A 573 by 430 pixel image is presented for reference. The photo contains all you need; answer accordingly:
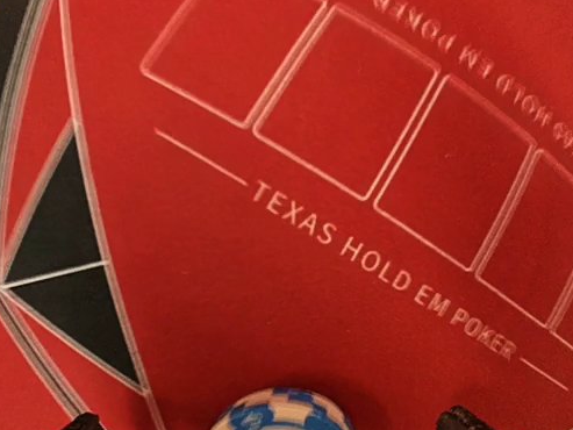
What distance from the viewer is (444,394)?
104 millimetres

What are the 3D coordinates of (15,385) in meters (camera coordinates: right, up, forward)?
(-0.089, -0.056, 0.101)

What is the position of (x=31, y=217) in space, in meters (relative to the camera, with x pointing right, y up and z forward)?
(-0.075, 0.000, 0.101)

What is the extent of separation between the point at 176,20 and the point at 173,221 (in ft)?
0.190

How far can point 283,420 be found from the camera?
83 millimetres

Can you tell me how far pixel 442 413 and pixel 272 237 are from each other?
6.9 centimetres

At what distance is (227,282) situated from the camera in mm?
103

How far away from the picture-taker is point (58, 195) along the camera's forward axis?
10.1 centimetres

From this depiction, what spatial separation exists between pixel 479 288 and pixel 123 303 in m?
0.102

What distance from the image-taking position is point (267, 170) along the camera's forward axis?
10.3cm

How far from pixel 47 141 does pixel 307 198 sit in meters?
0.078

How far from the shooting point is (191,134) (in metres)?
0.102

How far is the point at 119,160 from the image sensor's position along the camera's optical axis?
4.00 inches

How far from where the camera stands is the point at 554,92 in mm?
105
